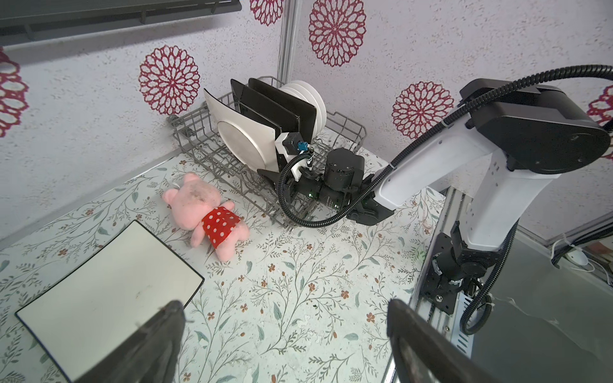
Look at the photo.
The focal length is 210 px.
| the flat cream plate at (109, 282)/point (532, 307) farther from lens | Point (532, 307) |
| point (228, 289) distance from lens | 44.5 centimeters |
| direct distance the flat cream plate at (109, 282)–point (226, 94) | 59.2 centimeters |
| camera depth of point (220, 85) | 71.3 centimeters |
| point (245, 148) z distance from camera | 51.3 centimeters |
